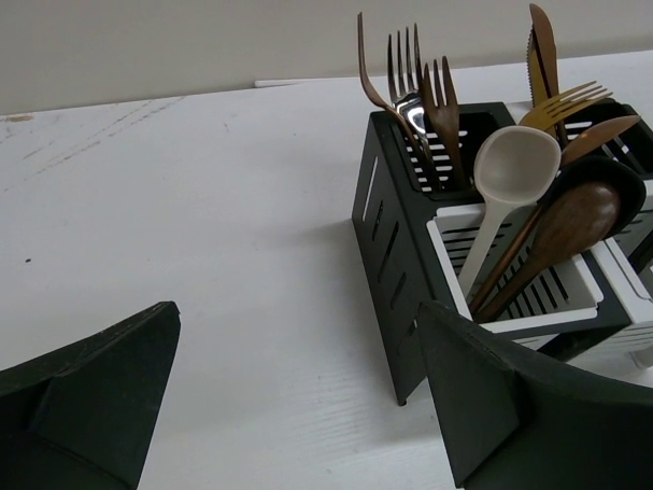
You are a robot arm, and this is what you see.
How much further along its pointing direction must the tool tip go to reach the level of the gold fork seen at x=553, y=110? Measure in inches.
6.8
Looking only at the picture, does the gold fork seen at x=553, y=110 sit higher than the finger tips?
yes
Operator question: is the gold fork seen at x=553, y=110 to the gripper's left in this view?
no
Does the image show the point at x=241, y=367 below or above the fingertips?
below
